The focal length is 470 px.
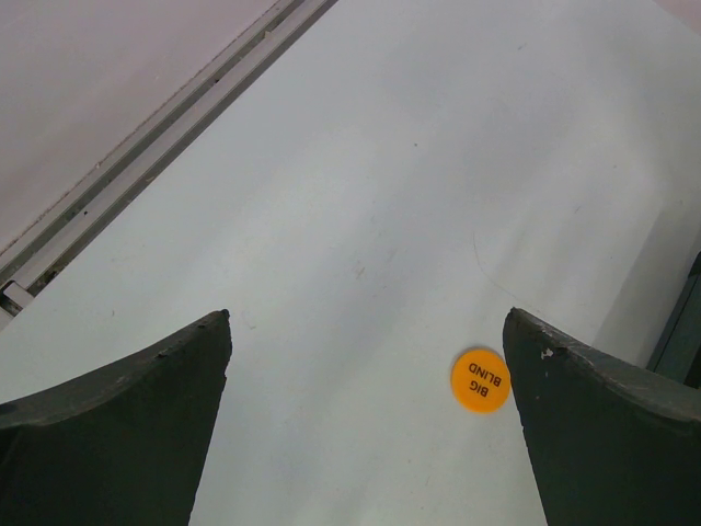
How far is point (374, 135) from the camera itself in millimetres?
410

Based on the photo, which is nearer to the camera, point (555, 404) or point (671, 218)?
point (555, 404)

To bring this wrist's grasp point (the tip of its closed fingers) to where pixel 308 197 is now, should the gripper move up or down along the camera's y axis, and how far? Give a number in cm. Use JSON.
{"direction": "up", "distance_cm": 7.2}

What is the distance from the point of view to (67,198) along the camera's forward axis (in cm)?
38.3

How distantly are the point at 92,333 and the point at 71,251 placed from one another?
7.1cm

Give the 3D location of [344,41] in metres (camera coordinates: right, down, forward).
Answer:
(-0.005, -0.203, 0.430)

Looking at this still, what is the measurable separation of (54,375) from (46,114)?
0.178 m

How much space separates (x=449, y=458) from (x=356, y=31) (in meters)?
0.377

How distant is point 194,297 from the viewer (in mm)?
353

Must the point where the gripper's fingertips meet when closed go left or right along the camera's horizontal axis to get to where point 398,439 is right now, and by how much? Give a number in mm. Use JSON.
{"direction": "right", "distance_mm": 31}

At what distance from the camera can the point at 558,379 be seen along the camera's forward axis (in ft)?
0.342

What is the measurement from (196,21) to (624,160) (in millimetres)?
409

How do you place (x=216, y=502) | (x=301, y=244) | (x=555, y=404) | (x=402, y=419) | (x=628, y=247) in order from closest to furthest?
(x=555, y=404), (x=216, y=502), (x=402, y=419), (x=301, y=244), (x=628, y=247)

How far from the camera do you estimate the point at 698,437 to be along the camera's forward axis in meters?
0.059

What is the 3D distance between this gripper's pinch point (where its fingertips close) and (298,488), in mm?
231

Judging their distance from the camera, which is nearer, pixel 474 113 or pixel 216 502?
pixel 216 502

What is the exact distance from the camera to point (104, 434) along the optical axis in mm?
81

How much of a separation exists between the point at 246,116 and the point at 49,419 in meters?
0.360

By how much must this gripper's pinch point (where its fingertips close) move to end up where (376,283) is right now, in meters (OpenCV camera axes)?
(0.016, -0.003, 0.227)

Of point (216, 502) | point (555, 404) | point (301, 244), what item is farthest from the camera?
point (301, 244)

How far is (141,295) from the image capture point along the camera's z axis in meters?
0.348

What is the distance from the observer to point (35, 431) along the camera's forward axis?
0.213ft

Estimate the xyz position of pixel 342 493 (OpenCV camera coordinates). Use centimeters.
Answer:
(-0.6, 16.3, 33.2)

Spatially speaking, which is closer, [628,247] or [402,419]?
[402,419]

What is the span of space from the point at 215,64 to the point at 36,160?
17.1 centimetres

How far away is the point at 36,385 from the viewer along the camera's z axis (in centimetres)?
32.3

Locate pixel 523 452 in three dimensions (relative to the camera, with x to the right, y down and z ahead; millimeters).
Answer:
(134, 146, 358)
